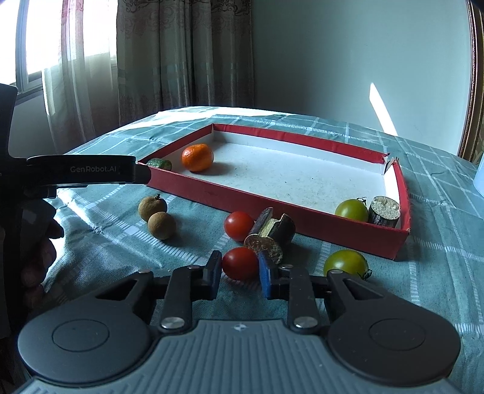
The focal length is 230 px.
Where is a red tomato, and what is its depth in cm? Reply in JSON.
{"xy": [239, 262], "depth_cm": 13.1}
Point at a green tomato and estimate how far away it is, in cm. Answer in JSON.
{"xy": [347, 260], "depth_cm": 14.0}
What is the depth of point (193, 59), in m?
0.942
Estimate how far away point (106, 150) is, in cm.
41.5
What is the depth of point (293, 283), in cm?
8.0
